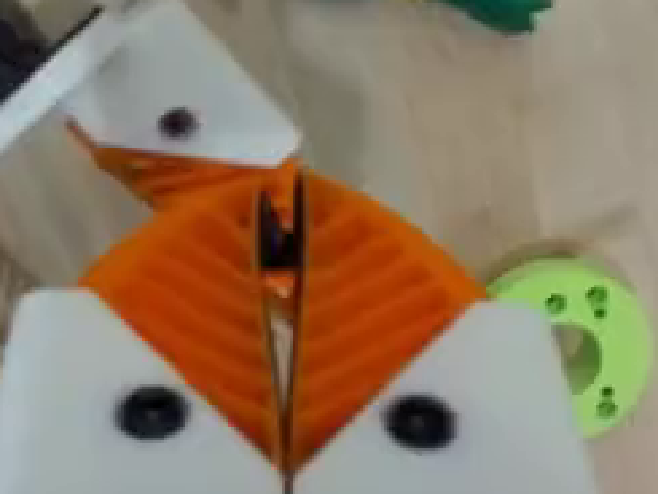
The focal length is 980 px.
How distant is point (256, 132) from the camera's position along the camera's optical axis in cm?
24.8

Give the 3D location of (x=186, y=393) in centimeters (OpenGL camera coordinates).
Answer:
(-2.1, -2.1, -14.3)

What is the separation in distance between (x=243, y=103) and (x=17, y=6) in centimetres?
19.3

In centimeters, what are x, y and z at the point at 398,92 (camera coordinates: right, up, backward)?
(3.0, 6.8, -43.0)

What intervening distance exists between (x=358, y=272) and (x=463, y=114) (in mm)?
278

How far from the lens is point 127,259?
171 mm

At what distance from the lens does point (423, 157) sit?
44.1 centimetres

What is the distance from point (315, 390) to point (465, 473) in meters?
0.029

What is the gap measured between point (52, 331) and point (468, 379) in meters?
0.064

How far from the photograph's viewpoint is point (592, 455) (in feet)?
1.652

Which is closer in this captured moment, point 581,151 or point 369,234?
point 369,234

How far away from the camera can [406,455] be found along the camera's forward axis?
0.140m

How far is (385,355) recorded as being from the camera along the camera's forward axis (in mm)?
161

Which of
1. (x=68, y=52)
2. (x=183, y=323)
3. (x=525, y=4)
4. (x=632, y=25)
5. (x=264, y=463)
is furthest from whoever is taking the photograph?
(x=632, y=25)

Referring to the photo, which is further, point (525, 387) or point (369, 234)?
point (369, 234)

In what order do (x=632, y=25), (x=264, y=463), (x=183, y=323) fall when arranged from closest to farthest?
(x=264, y=463), (x=183, y=323), (x=632, y=25)

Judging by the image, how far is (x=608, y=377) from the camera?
0.468 meters

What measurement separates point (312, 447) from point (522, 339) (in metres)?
0.039

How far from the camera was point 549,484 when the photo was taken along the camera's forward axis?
0.447ft

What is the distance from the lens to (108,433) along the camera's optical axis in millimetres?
136

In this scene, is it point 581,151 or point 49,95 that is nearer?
point 49,95

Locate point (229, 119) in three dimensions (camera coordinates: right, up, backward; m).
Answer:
(-0.025, 0.032, -0.245)
